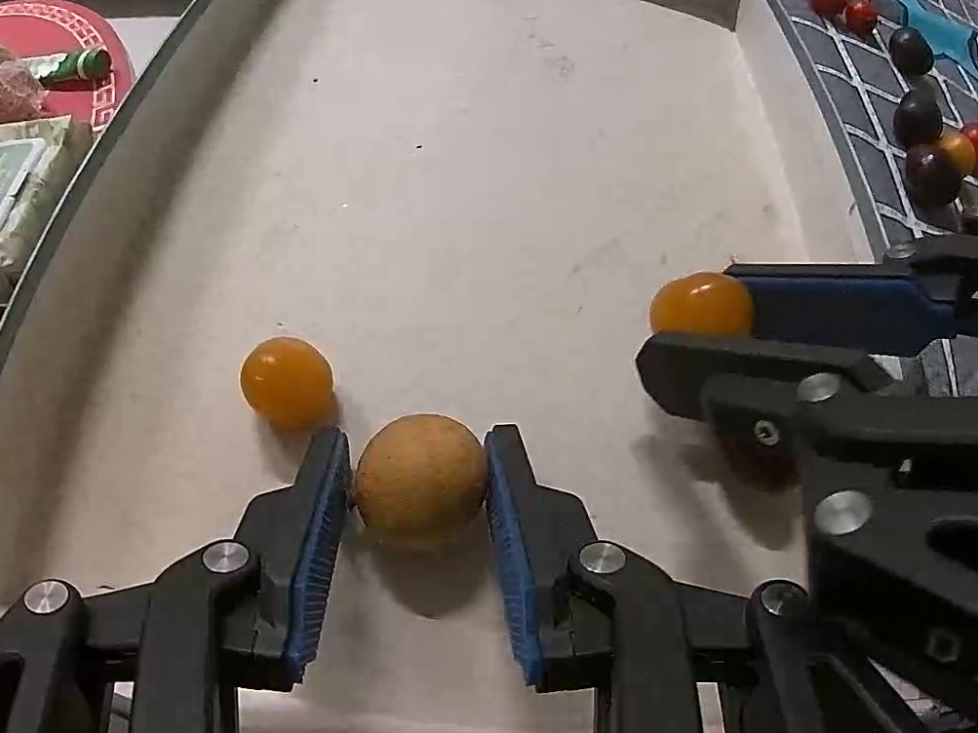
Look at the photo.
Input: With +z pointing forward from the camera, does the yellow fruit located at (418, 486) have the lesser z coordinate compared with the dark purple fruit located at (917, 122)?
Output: yes
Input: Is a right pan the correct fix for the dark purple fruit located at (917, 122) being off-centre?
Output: yes
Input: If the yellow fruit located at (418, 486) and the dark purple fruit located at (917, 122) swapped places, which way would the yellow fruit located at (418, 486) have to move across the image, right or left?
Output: right
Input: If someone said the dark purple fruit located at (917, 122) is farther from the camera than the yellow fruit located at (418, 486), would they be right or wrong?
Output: right
